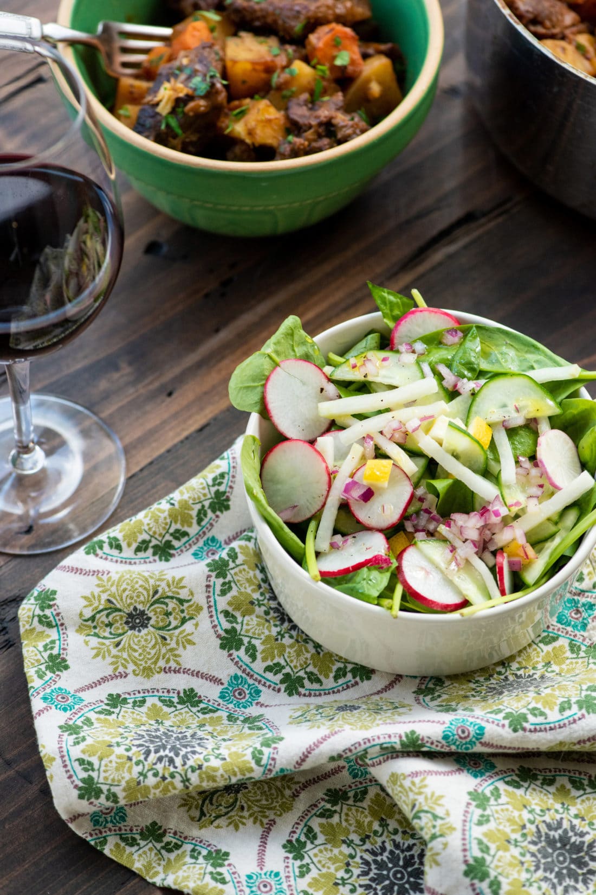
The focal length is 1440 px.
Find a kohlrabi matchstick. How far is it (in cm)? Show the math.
Pixel: (378, 400)
Edge pixels: (319, 413), (438, 385)
Size in pixels = √((438 − 319)² + (413 − 385)²) = 122 px
Actual size ≈ 5.0 cm
Depth = focal length × actual size ÷ size in pixels = 1440 × 5.0 ÷ 122 = 59.0 cm
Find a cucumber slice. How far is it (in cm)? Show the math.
Pixel: (511, 399)
Edge pixels: (470, 403), (555, 401)
Size in pixels = √((555 − 470)² + (403 − 401)²) = 85 px
Actual size ≈ 3.5 cm
Depth = focal length × actual size ÷ size in pixels = 1440 × 3.5 ÷ 85 = 59.3 cm
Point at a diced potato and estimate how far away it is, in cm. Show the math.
Pixel: (254, 122)
Edge pixels: (221, 116), (285, 128)
Size in pixels = √((285 − 221)² + (128 − 116)²) = 65 px
Actual size ≈ 3.1 cm
Depth = focal length × actual size ÷ size in pixels = 1440 × 3.1 ÷ 65 = 68.7 cm
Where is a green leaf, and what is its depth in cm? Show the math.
Pixel: (262, 500)
Edge pixels: (242, 442), (298, 562)
Size in pixels = √((298 − 242)² + (562 − 442)²) = 132 px
Actual size ≈ 5.3 cm
Depth = focal length × actual size ÷ size in pixels = 1440 × 5.3 ÷ 132 = 57.8 cm
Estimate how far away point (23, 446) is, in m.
0.667
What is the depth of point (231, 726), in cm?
59.5
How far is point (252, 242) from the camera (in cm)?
73.8
